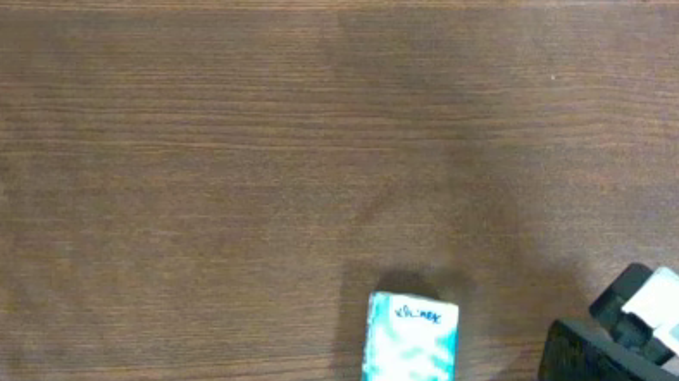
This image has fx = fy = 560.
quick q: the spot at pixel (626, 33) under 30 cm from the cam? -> No
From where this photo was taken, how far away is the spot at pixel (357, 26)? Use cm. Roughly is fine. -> About 41 cm
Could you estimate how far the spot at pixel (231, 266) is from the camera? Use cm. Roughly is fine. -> About 38 cm
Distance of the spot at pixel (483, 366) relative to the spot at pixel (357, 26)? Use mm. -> About 250 mm
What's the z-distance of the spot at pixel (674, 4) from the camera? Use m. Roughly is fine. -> About 0.44 m
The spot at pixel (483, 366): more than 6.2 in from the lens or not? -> Yes
